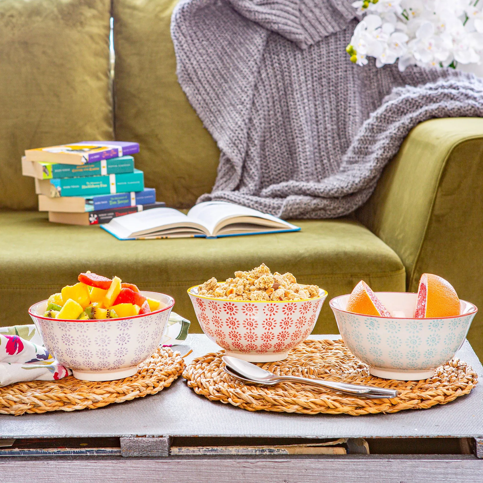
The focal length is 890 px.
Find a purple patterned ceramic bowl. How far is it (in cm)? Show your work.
Position in the image: (103, 340)
Endpoints: (44, 344), (161, 336)
Apparent size = √((161 − 44)² + (344 − 336)²) = 117 px
Actual size ≈ 12.9 cm
Depth = focal length × actual size ÷ apparent size = 890 × 12.9 ÷ 117 = 98.1 cm
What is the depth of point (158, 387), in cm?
98.9
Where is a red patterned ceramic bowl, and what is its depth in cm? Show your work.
Position in the image: (256, 324)
Endpoints: (198, 321), (313, 326)
Apparent size = √((313 − 198)² + (326 − 321)²) = 115 px
Actual size ≈ 13.2 cm
Depth = focal length × actual size ÷ apparent size = 890 × 13.2 ÷ 115 = 102.2 cm
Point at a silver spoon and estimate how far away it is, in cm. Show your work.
Position in the image: (271, 380)
Endpoints: (225, 368), (396, 396)
Apparent size = √((396 − 225)² + (396 − 368)²) = 173 px
Actual size ≈ 19.1 cm
Depth = focal length × actual size ÷ apparent size = 890 × 19.1 ÷ 173 = 98.3 cm
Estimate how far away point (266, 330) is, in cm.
101.3
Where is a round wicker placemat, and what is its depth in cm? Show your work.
Position in the image: (325, 368)
Endpoints: (185, 378), (472, 385)
Apparent size = √((472 − 185)² + (385 − 378)²) = 287 px
Actual size ≈ 31.8 cm
Depth = focal length × actual size ÷ apparent size = 890 × 31.8 ÷ 287 = 98.6 cm
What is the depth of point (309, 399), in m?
0.939
